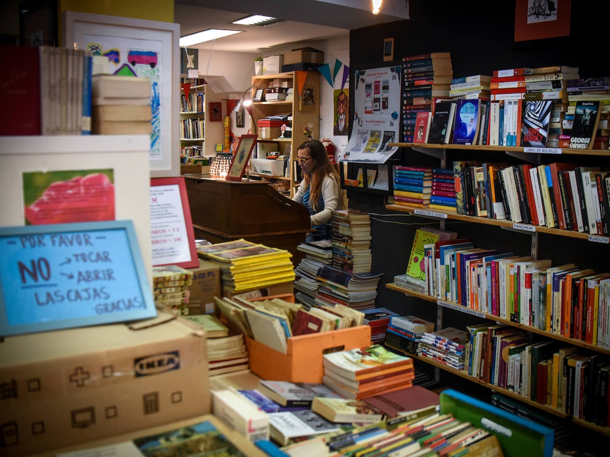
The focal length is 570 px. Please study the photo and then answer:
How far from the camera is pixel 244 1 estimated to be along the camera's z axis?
147 inches

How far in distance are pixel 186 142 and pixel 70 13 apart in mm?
7747

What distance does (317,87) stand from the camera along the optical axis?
669cm

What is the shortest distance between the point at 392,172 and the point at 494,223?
1.28 metres

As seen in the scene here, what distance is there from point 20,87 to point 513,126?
8.15 feet

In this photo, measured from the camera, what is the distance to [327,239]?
203 inches

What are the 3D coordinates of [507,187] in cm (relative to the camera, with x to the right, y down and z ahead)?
(113, -23, 319)

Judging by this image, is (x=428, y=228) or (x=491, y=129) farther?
(x=428, y=228)

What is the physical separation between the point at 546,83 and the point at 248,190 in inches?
80.4

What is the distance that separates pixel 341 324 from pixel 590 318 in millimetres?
1459

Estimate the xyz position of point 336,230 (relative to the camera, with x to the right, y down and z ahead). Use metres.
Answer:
(0.27, 0.02, 4.88)

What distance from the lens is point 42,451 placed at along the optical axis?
1.33 meters

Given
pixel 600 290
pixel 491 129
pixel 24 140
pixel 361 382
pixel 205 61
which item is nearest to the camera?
pixel 24 140

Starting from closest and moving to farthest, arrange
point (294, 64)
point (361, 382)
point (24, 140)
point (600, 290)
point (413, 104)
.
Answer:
1. point (24, 140)
2. point (361, 382)
3. point (600, 290)
4. point (413, 104)
5. point (294, 64)

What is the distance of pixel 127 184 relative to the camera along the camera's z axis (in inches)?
65.8

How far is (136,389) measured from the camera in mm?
1445

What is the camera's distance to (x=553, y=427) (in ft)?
10.1

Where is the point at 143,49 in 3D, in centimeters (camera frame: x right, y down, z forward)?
(-68, -76, 242)

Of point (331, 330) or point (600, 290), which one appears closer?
point (331, 330)

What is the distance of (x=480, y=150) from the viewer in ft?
11.9

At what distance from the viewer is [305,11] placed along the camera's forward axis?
3.96 m

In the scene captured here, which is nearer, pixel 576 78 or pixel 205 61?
pixel 576 78

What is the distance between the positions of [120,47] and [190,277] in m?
1.01
